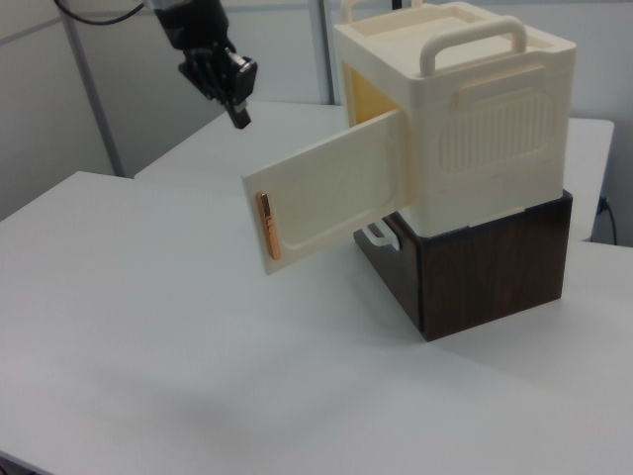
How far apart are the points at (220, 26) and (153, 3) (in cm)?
7.7
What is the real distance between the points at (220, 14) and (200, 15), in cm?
2.9
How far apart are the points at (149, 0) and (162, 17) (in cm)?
2.4
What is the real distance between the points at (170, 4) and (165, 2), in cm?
0.6
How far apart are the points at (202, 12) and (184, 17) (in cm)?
2.1
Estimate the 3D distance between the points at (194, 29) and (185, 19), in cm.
1.4
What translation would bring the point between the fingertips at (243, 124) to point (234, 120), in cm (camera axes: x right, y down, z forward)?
-1.0, -0.2, -1.4
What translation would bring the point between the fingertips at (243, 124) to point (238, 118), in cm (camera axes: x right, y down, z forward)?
-0.4, -0.4, -1.8
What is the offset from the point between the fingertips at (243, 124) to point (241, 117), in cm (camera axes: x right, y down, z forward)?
0.0, -0.5, -2.2
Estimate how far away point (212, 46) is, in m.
0.708
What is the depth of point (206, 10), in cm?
68.0
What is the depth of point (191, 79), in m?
0.784
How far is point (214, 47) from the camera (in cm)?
70.9
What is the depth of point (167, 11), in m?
0.701
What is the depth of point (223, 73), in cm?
73.3
